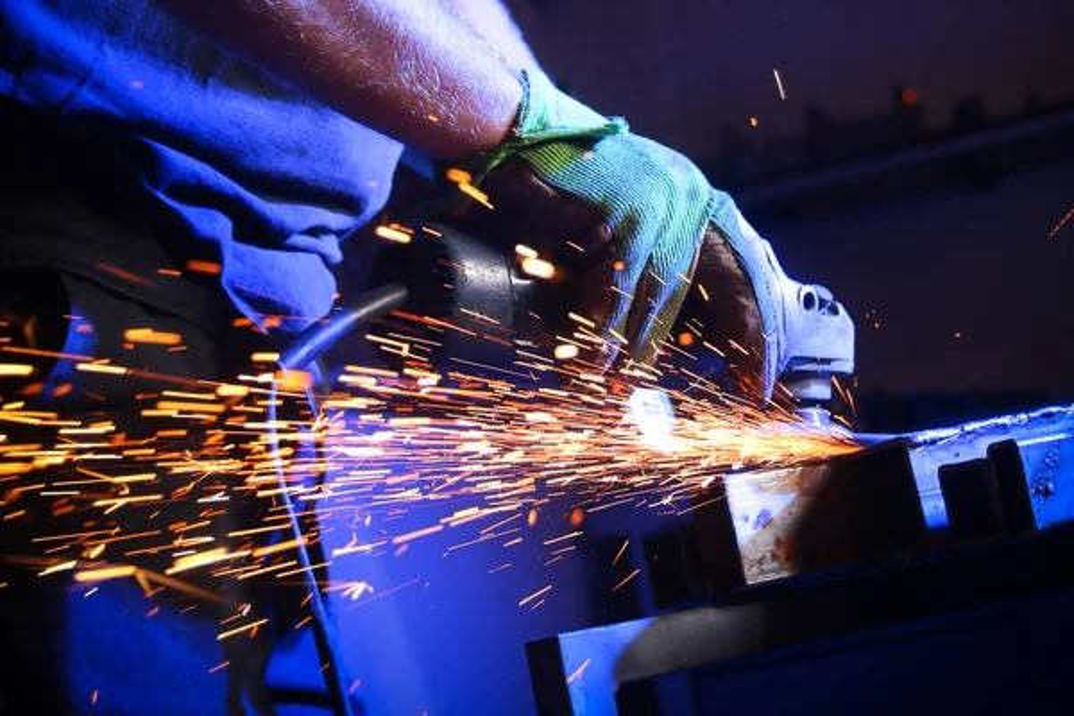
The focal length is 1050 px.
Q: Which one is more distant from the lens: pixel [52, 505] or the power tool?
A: the power tool
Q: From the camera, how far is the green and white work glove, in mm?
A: 631 millimeters
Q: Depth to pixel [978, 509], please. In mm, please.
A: 599 millimeters
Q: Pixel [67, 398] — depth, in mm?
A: 526 millimeters
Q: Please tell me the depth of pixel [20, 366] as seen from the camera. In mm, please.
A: 509 millimeters
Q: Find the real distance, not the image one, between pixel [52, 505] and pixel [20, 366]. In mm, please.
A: 71 millimeters
